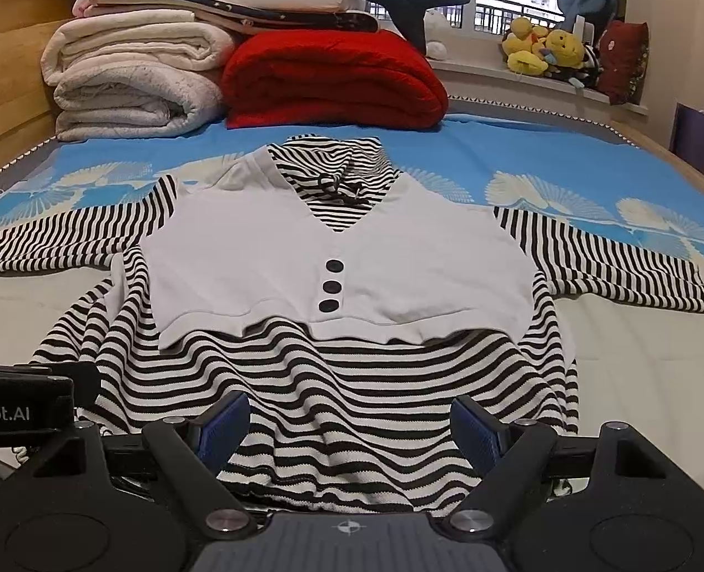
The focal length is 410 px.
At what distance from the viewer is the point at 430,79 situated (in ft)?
3.12

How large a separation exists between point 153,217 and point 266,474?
0.46 metres

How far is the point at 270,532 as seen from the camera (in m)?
0.05

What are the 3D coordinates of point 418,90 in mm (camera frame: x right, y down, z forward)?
(165, -486, 944)

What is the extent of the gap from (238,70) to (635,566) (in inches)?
42.95

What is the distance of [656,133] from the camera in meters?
1.29

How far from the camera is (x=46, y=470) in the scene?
6.0 centimetres

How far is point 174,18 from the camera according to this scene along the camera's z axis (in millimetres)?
879

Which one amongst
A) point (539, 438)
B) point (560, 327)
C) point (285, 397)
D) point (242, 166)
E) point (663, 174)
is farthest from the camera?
point (663, 174)

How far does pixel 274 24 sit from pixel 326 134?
0.37 metres

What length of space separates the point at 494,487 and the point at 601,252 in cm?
57.9

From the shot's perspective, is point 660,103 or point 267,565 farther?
point 660,103

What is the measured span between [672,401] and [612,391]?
0.08 meters

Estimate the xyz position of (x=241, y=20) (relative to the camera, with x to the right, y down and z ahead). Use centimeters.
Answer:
(-29.7, -72.2, 93.4)

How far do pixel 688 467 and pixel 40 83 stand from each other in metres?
1.63

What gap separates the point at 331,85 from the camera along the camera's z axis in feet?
3.12

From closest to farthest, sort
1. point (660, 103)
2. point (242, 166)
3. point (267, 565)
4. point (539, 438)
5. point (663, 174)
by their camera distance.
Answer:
point (267, 565) < point (539, 438) < point (242, 166) < point (663, 174) < point (660, 103)

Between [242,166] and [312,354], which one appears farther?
[242,166]

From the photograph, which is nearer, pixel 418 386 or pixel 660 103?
pixel 418 386

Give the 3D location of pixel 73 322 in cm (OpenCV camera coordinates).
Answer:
(-29.0, 3.5, 36.3)

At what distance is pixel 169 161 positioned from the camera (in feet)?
2.61

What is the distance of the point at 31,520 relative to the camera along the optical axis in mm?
44

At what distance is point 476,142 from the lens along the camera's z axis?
964 millimetres
